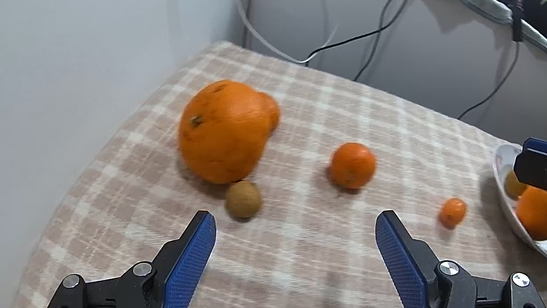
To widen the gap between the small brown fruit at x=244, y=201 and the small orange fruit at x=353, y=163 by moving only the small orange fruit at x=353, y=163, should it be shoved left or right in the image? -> Right
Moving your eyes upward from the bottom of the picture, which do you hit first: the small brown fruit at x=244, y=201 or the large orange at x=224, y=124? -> The small brown fruit
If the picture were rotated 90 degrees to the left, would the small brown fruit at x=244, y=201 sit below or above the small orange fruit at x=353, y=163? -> Below
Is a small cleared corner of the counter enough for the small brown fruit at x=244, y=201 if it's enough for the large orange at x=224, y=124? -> Yes
